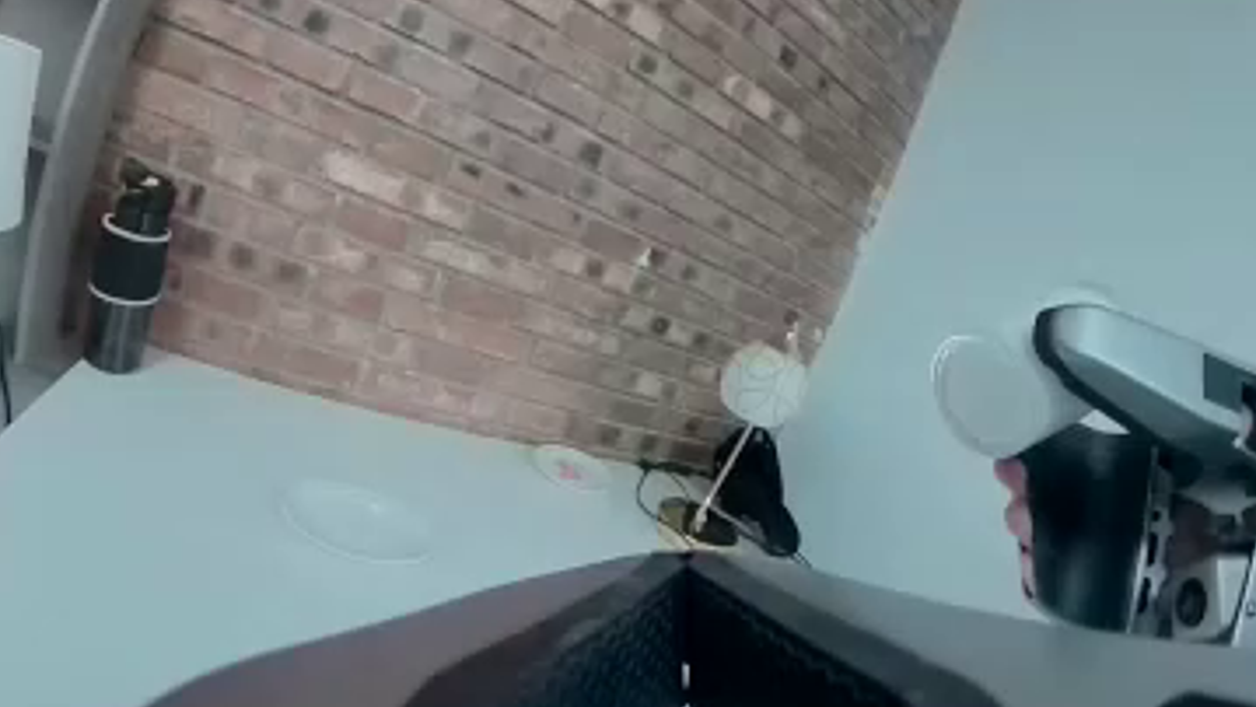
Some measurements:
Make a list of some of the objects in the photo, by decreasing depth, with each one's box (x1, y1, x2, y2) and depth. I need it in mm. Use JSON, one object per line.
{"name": "white plate", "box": [532, 444, 609, 494], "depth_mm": 898}
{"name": "small white desk lamp", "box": [686, 332, 808, 539], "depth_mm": 754}
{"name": "white plate", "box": [283, 480, 434, 564], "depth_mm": 523}

